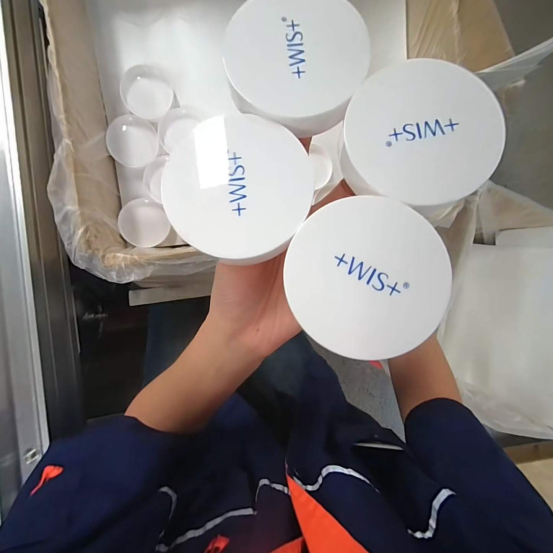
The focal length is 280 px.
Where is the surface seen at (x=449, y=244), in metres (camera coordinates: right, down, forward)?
(0.443, -0.082, 0.711)

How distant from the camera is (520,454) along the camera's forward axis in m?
1.145

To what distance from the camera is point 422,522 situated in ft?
0.782

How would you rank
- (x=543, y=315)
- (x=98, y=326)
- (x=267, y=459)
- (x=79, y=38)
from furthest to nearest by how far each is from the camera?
(x=543, y=315), (x=98, y=326), (x=79, y=38), (x=267, y=459)

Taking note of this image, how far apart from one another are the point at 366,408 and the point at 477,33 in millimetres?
1510

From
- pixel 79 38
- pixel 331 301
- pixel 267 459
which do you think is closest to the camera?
pixel 331 301

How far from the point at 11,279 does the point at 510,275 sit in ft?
3.686

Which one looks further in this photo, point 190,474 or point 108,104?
point 108,104

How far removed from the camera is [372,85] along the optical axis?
0.466 feet

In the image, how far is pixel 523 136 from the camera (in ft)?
4.399

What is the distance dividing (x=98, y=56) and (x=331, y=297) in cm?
54.6

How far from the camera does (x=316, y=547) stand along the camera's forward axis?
7.52 inches

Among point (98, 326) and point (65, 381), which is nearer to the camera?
point (65, 381)

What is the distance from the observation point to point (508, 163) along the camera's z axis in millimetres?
1272

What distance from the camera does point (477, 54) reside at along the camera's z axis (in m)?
1.078

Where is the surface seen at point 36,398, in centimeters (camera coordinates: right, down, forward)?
(-30.0, 15.2, 34.7)

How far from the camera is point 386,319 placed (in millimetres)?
128

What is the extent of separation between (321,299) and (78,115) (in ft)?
1.374

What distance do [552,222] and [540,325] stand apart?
0.272m

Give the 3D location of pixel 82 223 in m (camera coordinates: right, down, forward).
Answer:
(-0.247, -0.068, 0.354)

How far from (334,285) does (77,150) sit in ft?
1.272

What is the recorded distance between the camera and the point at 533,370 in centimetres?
70.8

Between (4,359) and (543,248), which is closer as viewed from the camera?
(4,359)
